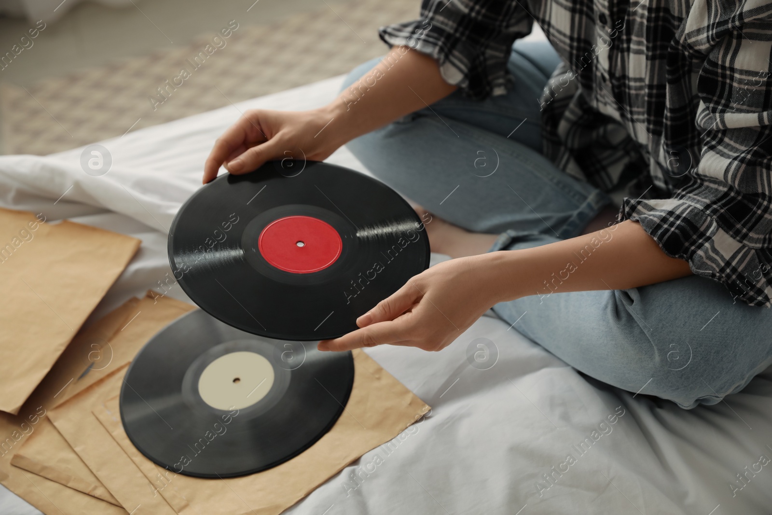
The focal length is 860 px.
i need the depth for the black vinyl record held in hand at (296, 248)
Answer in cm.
Around 100.3 cm.
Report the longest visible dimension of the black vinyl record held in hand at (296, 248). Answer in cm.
29.8 cm or so.
